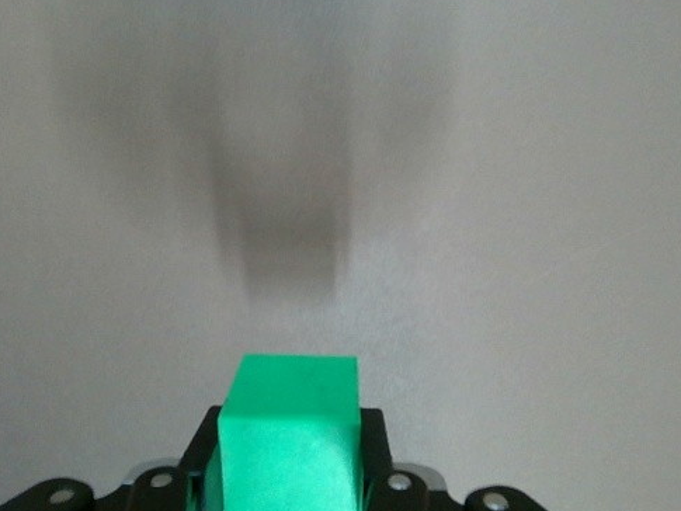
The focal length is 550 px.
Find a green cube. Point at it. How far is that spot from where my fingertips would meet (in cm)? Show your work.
Where the fingertips would meet: at (294, 463), depth ≈ 16.4 cm
Green cube: at (291, 444), depth ≈ 12.9 cm
Forward = object depth − fingertip depth = 12.9 − 16.4 = -3.5 cm
Right of the fingertips ≈ 0.1 cm
Down from the fingertips ≈ -1.8 cm
Straight-line distance = √(forward² + right² + down²) = √((-3.5)² + 0.1² + (-1.8)²) = 3.9 cm
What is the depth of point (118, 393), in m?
0.24
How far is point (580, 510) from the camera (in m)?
0.26
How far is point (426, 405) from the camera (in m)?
0.24
